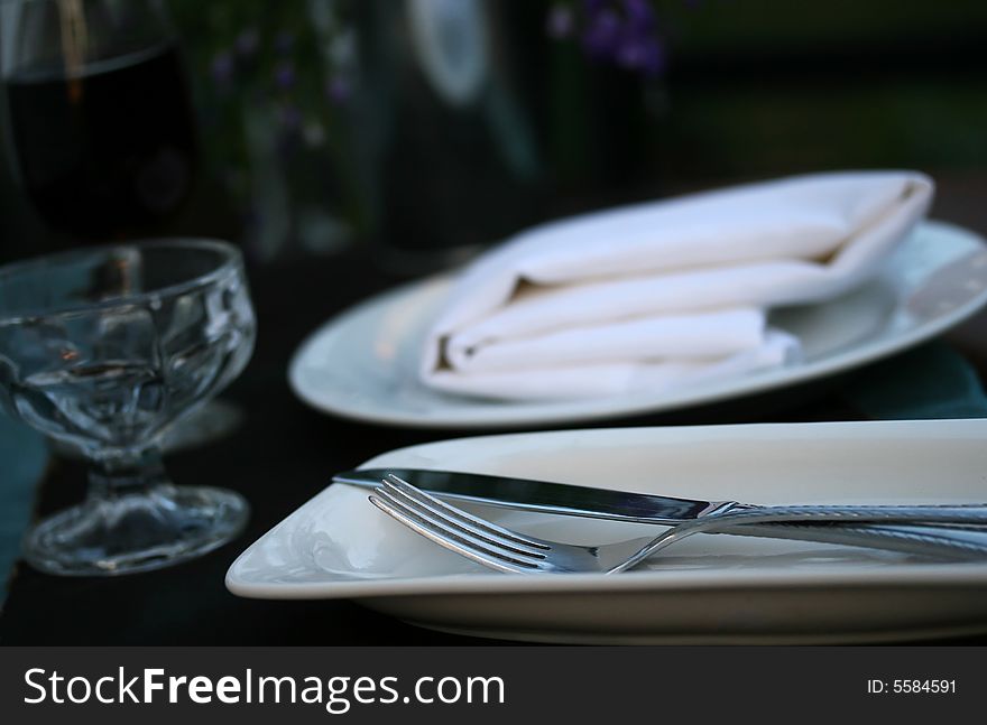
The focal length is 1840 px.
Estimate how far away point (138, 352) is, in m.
0.55
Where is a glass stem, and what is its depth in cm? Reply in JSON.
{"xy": [126, 473], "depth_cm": 58.5}
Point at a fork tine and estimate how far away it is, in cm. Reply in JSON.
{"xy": [459, 527], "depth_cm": 47.8}
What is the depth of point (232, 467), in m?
0.62
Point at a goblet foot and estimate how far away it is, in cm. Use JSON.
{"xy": [136, 530], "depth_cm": 56.6}
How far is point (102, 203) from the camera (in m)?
0.69
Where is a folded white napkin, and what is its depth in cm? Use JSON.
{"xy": [663, 288], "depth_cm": 63.5}
